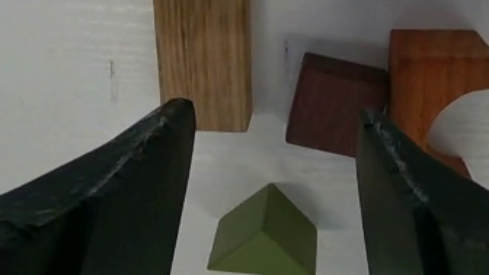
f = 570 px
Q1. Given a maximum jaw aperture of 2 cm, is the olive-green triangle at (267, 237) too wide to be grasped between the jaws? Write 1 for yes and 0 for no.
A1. 1

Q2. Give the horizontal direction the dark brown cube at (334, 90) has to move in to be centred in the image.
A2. left

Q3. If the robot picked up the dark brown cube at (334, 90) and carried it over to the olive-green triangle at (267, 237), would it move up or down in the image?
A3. down

